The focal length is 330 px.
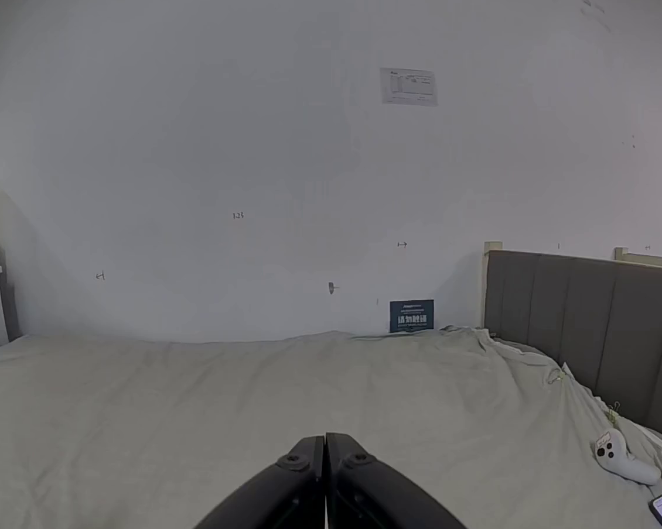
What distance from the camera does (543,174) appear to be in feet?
4.041

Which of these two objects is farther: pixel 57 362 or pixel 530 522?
pixel 57 362

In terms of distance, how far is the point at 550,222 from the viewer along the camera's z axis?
1.246m

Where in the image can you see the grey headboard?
[634, 350]

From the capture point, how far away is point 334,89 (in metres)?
1.180

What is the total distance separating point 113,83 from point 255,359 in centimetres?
132.5

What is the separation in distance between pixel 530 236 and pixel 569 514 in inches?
47.04

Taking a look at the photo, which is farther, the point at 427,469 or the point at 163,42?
the point at 163,42

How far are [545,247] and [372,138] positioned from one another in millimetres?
860

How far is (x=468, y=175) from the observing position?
4.014 ft

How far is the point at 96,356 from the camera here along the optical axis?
0.912m

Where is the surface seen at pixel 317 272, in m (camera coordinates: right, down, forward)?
(-0.051, 0.031, 1.230)

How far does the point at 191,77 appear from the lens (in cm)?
114.8

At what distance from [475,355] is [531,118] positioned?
1.080m

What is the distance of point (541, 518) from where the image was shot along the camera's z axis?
0.934ft

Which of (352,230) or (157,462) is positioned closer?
(157,462)

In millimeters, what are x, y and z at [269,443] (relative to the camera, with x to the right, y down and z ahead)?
(-108, 310, 517)

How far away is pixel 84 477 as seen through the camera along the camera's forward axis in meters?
0.361

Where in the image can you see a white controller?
[620, 459]
